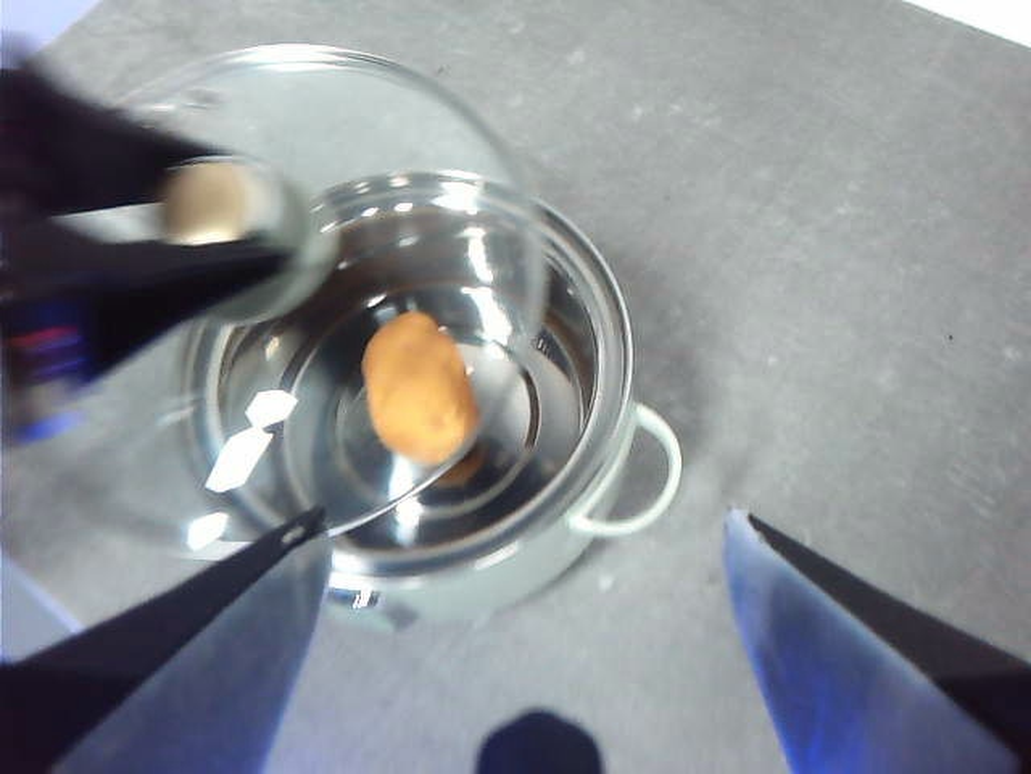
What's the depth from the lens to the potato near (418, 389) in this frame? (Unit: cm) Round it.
41 cm
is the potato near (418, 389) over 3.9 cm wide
yes
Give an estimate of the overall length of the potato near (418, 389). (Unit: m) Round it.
0.09 m
